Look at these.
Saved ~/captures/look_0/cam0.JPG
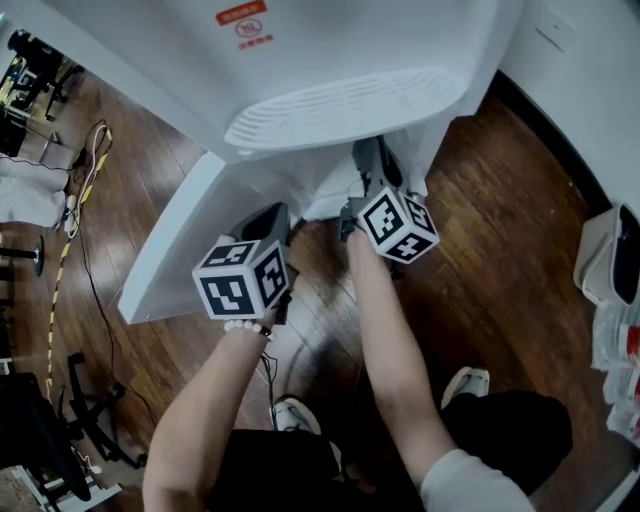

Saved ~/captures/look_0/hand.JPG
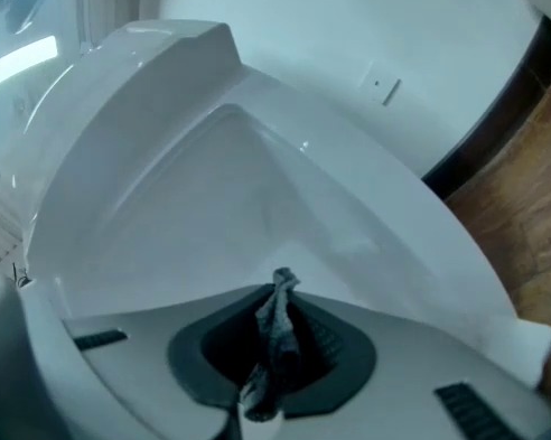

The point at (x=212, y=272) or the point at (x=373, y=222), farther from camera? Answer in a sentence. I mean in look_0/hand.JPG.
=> The more distant is the point at (x=212, y=272).
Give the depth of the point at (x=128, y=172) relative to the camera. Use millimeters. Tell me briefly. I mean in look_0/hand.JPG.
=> Depth: 101 millimeters.
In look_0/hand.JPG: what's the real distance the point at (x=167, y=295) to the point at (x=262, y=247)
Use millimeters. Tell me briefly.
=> Roughly 158 millimeters in a straight line.
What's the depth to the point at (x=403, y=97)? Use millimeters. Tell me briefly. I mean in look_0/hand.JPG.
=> 311 millimeters or so.
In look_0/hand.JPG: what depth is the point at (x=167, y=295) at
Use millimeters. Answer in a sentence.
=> It's 218 millimeters away.
